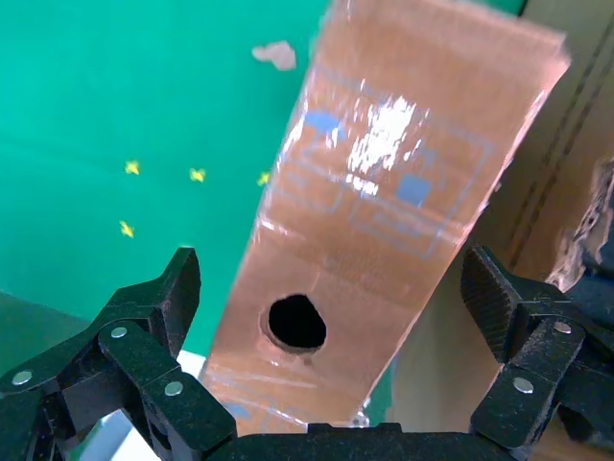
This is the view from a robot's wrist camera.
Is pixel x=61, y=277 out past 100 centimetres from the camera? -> No
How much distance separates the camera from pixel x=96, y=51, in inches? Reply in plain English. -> Relative to the camera, pixel x=96, y=51 sits at a depth of 13.5 inches.
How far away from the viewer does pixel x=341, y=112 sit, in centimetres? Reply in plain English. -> The distance between the lens and pixel x=341, y=112 is 10.0 centimetres.
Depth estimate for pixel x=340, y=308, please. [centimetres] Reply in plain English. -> The range from the camera to pixel x=340, y=308 is 11.9 centimetres.
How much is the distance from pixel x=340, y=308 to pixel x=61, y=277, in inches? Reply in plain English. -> As the crow flies, pixel x=340, y=308 to pixel x=61, y=277 is 17.1 inches.
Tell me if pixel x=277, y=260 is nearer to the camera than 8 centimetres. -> No
